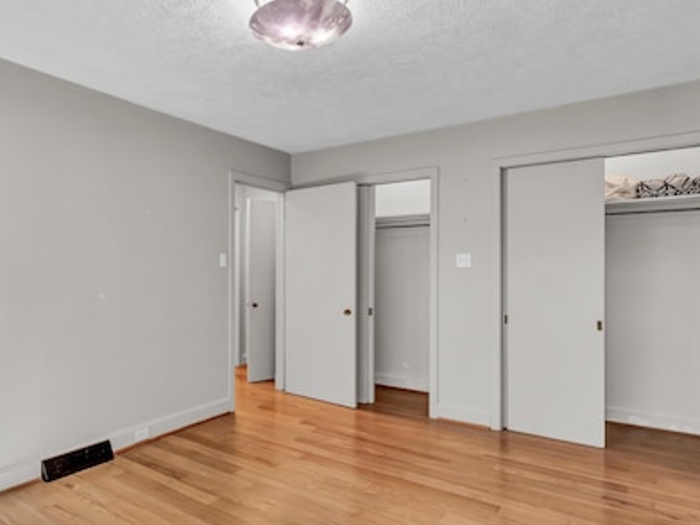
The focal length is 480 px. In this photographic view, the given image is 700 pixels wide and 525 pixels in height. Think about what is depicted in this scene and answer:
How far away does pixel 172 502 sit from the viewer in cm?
245

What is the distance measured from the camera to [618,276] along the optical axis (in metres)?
4.41

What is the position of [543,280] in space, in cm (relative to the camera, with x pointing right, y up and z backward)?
(143, -15, -400)

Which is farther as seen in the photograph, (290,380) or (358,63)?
(290,380)

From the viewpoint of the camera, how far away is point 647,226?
14.2ft

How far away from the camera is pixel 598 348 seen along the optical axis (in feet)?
12.6

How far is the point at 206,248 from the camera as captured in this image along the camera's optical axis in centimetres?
388

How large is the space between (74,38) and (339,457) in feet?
9.83

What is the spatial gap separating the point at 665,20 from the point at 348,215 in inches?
99.8

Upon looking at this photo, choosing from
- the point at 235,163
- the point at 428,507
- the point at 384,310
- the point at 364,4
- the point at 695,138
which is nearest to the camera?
the point at 364,4

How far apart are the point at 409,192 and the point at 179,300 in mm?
2940

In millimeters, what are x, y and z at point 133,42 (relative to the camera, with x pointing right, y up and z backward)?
(-1150, 1163, -2385)

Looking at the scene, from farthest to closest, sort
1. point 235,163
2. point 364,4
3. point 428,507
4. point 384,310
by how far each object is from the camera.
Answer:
1. point 384,310
2. point 235,163
3. point 428,507
4. point 364,4

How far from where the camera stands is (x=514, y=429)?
4.08m

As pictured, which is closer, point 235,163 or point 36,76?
point 36,76

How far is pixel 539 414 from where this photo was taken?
13.1 feet

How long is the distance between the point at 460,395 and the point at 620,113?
2.37 meters

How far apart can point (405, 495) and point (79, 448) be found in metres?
2.04

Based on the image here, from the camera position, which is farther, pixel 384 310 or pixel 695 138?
pixel 384 310

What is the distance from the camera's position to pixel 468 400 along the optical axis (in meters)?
4.17

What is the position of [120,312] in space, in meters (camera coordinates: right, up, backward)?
(-1.62, -0.35, -3.11)

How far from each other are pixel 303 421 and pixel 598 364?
225 centimetres

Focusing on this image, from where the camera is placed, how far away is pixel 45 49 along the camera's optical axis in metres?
2.37
